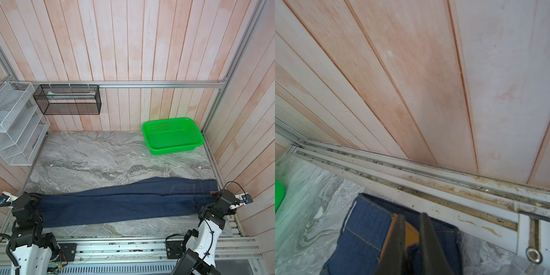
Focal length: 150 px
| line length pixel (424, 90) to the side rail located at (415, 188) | 6 in |
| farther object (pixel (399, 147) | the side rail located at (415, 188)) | Pixel (399, 147) |
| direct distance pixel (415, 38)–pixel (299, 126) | 19 in |
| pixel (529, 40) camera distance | 4 in |
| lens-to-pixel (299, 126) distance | 18 in |
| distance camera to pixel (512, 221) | 7 in |
